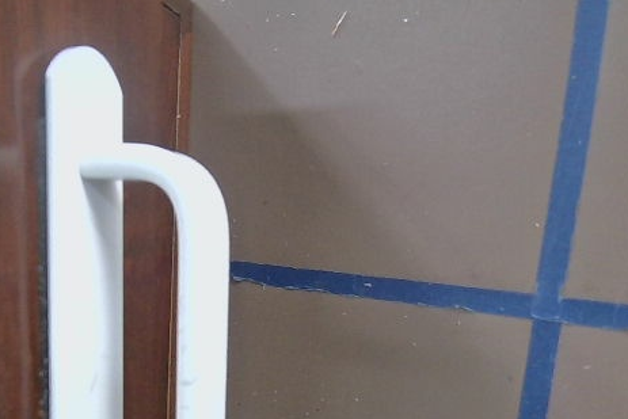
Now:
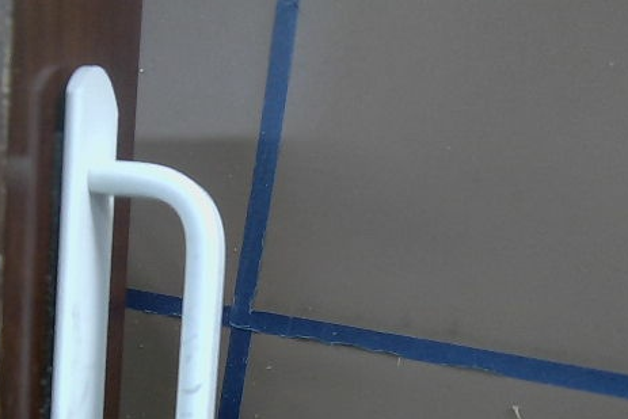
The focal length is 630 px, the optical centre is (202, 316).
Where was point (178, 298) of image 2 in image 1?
[460, 287]
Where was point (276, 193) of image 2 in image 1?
[593, 150]
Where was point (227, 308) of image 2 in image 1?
[526, 296]
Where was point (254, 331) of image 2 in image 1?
[565, 323]
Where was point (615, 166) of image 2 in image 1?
out of view
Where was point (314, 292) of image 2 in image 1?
out of view
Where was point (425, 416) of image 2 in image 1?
out of view
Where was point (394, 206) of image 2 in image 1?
out of view
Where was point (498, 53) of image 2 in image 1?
out of view
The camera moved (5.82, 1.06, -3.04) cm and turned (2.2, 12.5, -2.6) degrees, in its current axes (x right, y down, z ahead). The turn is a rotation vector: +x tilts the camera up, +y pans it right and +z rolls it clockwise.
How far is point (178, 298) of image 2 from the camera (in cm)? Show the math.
Same point in image 1: (460, 287)
Lens distortion: small
With the camera's turn undone = (460, 287) rotated by (-2.2, -12.5, 2.6) degrees = (311, 320)
Shift in x = 311 - 178 = 133 px
Pixels from centre = 311 - 202 = 109 px
Depth = (focal length * move right - pixels from centre * move ahead) / shift = (630 * 5.82 - 109 * (-3.04)) / 133 = (3666.6 - (-331.36)) / 133 = 3997.96 / 133 = 30.1 cm
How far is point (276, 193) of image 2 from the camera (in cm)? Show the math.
Same point in image 1: (593, 150)
Lens distortion: small
With the camera's turn undone = (593, 150) rotated by (-2.2, -12.5, 2.6) degrees = (426, 204)
Shift in x = 426 - 276 = 150 px
Pixels from centre = 426 - 202 = 224 px
Depth = (focal length * move right - pixels from centre * move ahead) / shift = (630 * 5.82 - 224 * (-3.04)) / 150 = (3666.6 - (-680.96)) / 150 = 4347.56 / 150 = 29.0 cm
